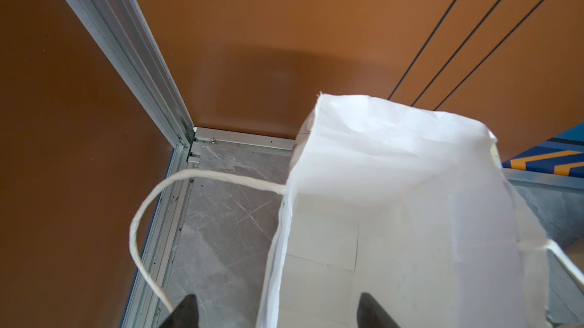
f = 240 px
Compared with the fingertips, the bag located at (444, 208) sits off to the side by 13.3 cm right.
For the fingertips to be even with the bag located at (444, 208), the arm must advance 9.3 cm.
